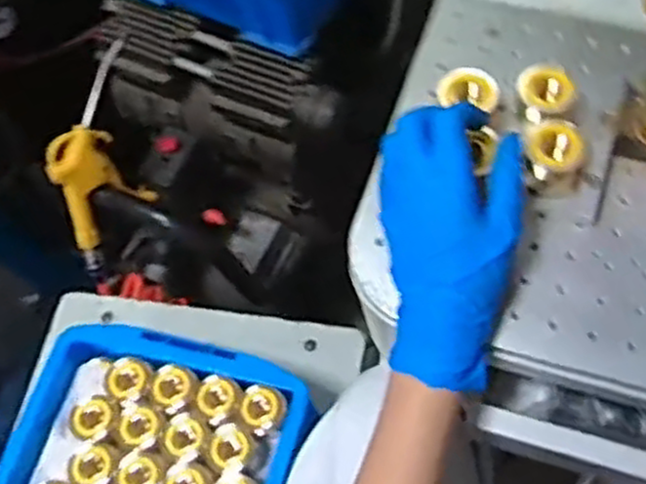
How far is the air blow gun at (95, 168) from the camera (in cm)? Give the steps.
Endpoints: (121, 37), (109, 293)
Physical size ~ 26.9 cm
Size in the image = sqrt((121 - 109)**2 + (293 - 37)**2) = 256 px
Focal length ~ 760 px
Depth = focal length * physical size / size in the image = 760 * 26.9 / 256 = 79.9 cm
